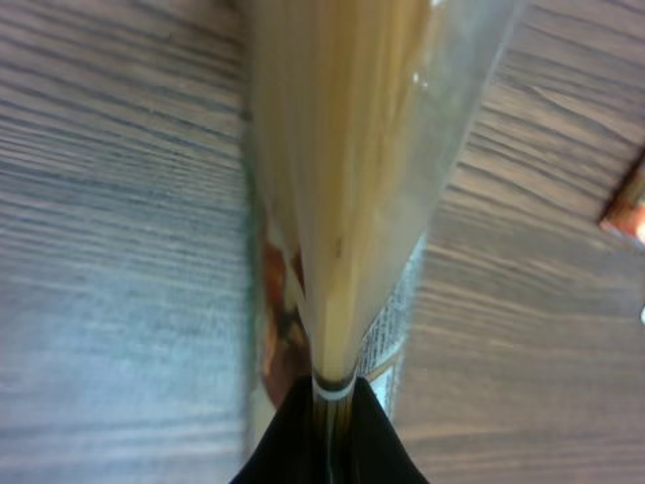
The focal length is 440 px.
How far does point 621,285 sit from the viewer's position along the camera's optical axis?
21.3 cm

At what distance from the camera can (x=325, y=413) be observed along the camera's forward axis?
0.073 m

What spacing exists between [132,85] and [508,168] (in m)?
0.143

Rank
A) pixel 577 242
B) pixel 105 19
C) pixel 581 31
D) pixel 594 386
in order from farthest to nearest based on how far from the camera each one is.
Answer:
pixel 594 386, pixel 577 242, pixel 581 31, pixel 105 19

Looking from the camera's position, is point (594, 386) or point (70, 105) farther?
point (594, 386)

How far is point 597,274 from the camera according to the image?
0.207 meters

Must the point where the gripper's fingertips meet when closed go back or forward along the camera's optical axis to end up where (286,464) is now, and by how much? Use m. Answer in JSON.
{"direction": "back", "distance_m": 0.037}

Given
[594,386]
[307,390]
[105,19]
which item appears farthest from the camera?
[594,386]

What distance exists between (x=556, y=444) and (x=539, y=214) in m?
0.151

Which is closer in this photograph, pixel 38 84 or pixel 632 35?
pixel 38 84

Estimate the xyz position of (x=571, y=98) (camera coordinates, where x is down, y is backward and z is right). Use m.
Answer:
(-0.057, -0.170, 0.100)

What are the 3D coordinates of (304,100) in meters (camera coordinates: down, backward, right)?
(-0.044, -0.134, -0.005)

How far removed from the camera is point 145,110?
0.142 m

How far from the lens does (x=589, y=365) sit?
0.230 m

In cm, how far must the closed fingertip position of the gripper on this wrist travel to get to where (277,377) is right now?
9.5

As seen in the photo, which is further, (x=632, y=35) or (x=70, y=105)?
(x=632, y=35)

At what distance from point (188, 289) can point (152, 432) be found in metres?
0.070

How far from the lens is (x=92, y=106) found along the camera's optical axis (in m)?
0.138

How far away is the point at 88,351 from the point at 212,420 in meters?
0.060

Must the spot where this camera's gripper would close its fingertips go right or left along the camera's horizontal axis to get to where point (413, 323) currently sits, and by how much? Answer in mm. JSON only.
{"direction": "right", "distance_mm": 38}

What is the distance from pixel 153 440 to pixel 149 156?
0.124m

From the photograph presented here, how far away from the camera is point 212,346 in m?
0.179

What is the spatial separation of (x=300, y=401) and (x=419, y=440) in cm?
17.5

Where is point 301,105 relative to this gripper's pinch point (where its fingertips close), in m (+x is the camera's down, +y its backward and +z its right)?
(-0.077, -0.040, -0.009)

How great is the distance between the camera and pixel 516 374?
0.725 feet

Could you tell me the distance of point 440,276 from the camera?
7.42 inches

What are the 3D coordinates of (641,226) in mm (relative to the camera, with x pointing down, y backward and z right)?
(-7, -180, 137)
